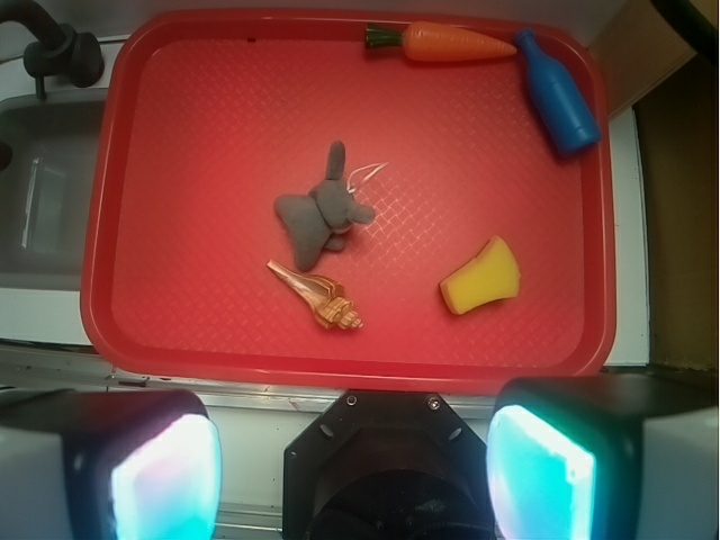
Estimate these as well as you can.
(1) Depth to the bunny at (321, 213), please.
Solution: Estimated at 275 mm.
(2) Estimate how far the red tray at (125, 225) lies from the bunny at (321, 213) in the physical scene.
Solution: Roughly 166 mm in a straight line.
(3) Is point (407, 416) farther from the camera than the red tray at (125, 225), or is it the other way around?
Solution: The red tray at (125, 225) is deeper.
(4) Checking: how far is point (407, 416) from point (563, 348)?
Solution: Straight line: 143 mm.
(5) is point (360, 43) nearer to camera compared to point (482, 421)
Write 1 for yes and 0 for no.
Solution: 0
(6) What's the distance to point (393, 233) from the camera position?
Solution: Its depth is about 301 mm.
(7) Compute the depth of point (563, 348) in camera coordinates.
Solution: Looks like 292 mm.
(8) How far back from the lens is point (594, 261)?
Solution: Roughly 291 mm from the viewpoint.
